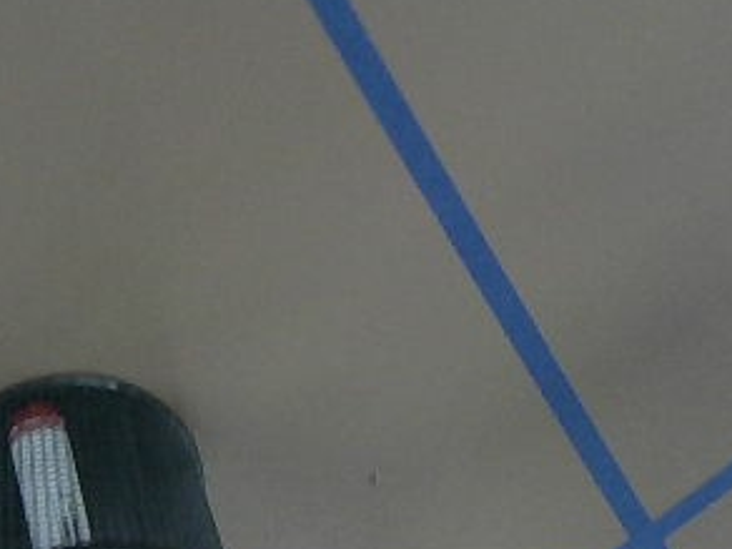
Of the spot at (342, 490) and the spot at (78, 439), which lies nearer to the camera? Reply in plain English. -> The spot at (78, 439) is nearer.
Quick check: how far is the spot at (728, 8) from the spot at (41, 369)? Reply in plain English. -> The distance is about 256 mm.
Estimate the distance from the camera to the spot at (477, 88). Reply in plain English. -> Depth: 376 mm.
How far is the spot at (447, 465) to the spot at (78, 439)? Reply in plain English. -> It comes to 134 mm.
